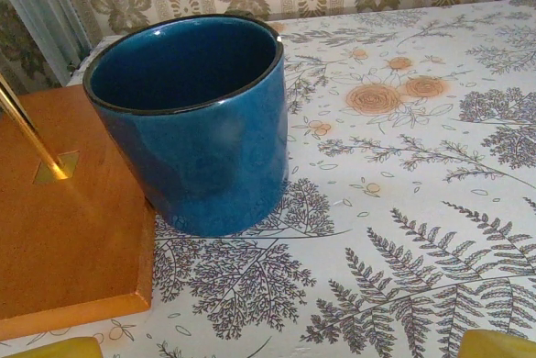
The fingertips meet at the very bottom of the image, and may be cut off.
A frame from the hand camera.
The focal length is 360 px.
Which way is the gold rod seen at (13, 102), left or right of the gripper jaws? left
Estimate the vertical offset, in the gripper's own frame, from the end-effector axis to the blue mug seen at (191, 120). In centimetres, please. up 4.7 cm
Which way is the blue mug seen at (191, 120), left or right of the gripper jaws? left
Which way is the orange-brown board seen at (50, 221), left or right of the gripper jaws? left
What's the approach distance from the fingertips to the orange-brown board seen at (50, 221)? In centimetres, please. 11.0 cm
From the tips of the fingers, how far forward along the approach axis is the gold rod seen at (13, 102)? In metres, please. 0.130 m
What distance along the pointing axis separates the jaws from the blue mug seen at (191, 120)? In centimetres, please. 6.9 cm
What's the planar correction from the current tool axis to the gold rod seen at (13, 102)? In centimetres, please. left 14.3 cm / up 4.6 cm
